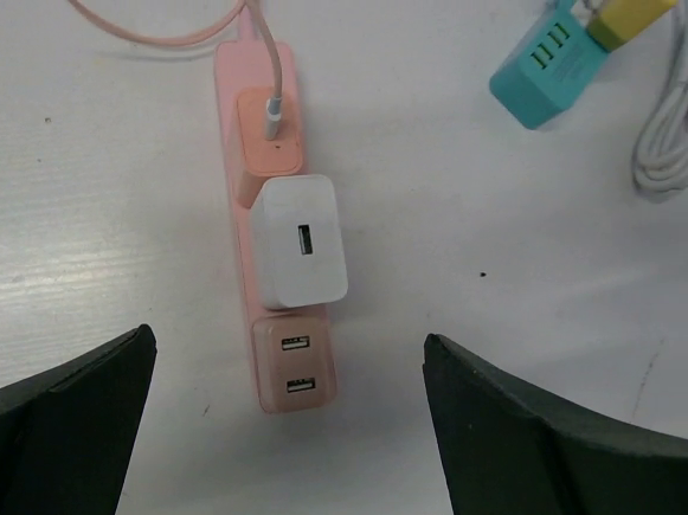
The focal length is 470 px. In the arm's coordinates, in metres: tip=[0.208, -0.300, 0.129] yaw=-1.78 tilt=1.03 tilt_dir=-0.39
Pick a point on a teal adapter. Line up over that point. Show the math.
Teal adapter: at (542, 71)
Spot straight below the gripper: (258, 341)
Gap right in the picture ≈ 0.186 m
Gap up in the picture ≈ 0.175 m
Picture right, in the arm's axes = (cos(yaw), sin(yaw)) = (cos(-1.78), sin(-1.78)) = (-0.208, -0.978)
Picture up, in the arm's axes = (-sin(yaw), cos(yaw)) = (0.978, -0.208)
Move = gap right · picture right + gap up · picture up = 0.186 · (-0.208, -0.978) + 0.175 · (0.978, -0.208) = (0.132, -0.218) m
Goal = tip + move = (0.208, -0.300) + (0.132, -0.218) = (0.340, -0.518) m
Length of the move = √(0.132² + (-0.218)²) = 0.255 m
Lined up before moving (within 0.02 m)? 0.255 ≥ 0.02, so no
